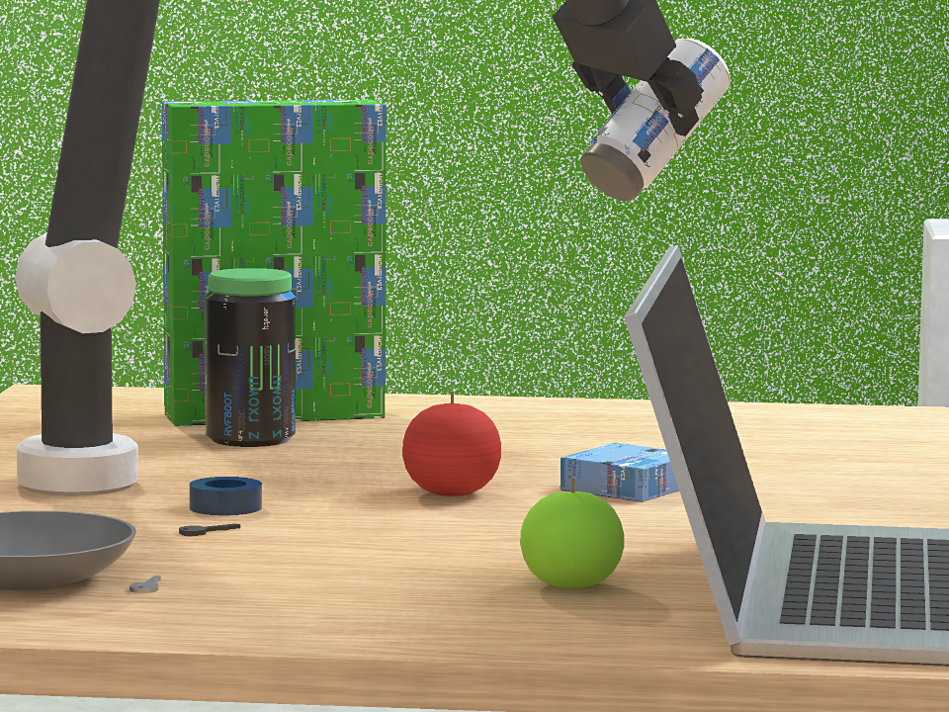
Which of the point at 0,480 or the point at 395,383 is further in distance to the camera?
the point at 395,383

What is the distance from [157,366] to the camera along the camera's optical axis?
5417mm

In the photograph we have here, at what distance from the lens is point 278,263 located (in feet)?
8.60

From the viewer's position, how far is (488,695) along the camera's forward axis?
1.83 m

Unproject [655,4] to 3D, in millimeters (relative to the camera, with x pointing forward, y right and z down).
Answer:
(2451, 150, -290)

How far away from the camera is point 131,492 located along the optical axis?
2333 millimetres

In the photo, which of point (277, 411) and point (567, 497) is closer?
point (567, 497)

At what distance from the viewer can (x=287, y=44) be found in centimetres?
541.8

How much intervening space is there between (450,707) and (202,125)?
2.904 ft

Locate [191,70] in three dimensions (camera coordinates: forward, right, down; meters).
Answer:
(5.358, -0.511, -0.514)

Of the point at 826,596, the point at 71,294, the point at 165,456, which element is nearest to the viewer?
the point at 826,596

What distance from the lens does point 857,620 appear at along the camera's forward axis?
6.214 feet

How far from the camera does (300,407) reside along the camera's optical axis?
2645mm

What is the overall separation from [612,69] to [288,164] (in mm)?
312

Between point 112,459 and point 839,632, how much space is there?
0.69 metres

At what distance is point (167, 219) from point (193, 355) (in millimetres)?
123

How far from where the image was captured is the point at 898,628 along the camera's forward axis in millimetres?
1879

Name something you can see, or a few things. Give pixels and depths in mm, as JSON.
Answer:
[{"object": "box", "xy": [287, 219], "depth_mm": 2616}]
